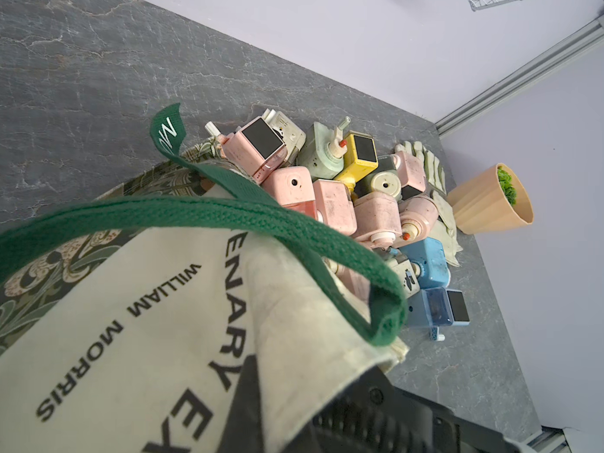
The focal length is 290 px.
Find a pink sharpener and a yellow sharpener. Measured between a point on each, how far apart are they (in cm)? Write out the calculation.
Pink sharpener: at (332, 200), depth ≈ 40.1 cm
Yellow sharpener: at (361, 157), depth ≈ 43.9 cm
Gap across the image ≈ 8.2 cm
Depth gap = 43.9 − 40.1 = 3.8 cm
Distance = √(gap across the image² + depth gap²) = √(8.2² + 3.8²) = 9.0 cm
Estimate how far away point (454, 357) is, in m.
0.534
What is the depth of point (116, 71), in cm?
39.0
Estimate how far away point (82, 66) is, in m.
0.369
